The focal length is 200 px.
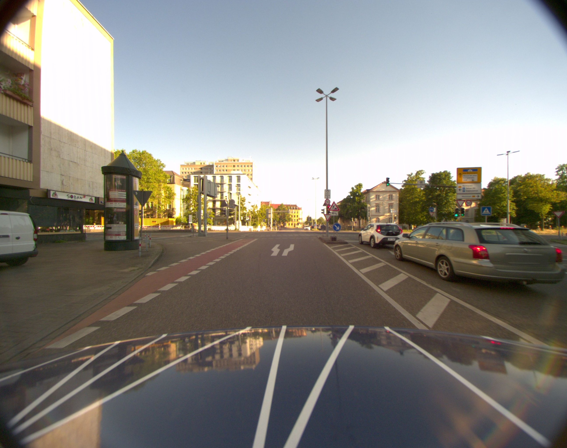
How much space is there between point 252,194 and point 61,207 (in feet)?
215

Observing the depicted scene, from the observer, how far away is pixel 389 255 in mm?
9469

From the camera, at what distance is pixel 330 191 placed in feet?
63.7

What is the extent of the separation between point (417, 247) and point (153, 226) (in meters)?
45.1

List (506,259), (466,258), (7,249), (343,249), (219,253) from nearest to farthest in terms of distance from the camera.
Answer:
(506,259), (466,258), (7,249), (219,253), (343,249)

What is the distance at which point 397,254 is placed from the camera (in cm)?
785

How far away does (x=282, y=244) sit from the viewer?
14.9m

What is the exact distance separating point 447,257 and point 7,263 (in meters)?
12.2

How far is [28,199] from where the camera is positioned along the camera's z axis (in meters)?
9.99

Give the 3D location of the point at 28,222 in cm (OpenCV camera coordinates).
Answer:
(-828, -13, 645)

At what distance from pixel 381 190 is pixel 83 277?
2768 inches

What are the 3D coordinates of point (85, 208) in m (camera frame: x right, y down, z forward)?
(-15.47, -1.40, 15.47)

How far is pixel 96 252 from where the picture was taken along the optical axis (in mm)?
10524

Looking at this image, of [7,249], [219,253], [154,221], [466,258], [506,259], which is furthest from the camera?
[154,221]

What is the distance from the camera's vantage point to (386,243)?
10.9 metres

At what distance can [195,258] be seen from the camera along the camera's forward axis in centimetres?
969

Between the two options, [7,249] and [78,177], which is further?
[78,177]

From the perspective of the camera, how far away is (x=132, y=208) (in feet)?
35.3

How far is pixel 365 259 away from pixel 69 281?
9980mm

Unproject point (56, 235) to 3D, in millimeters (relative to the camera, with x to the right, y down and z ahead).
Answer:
(-15542, 614, 13539)

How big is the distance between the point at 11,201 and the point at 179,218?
56.0 m

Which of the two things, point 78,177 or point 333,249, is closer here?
point 333,249

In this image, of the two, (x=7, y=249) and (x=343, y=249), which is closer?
(x=7, y=249)
